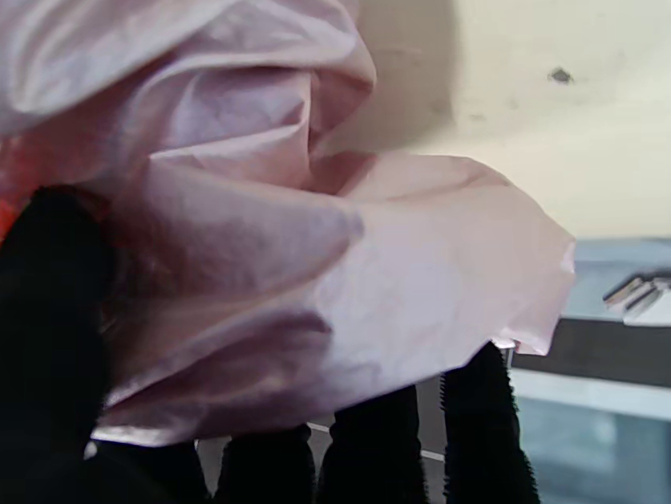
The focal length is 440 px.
camera range to the spot at (555, 489) (metres): 0.444
distance the spot at (555, 489) to the spot at (622, 437) (metres): 0.080
the spot at (622, 437) depth estimate (metres): 0.439
the spot at (650, 214) camera distance (metres): 0.410
distance from camera to the spot at (546, 180) (metres): 0.365
the spot at (533, 132) z-depth (metres): 0.304
3D distance between the spot at (650, 214) and the spot at (533, 132) (metres): 0.185
range to the spot at (591, 425) (metres): 0.452
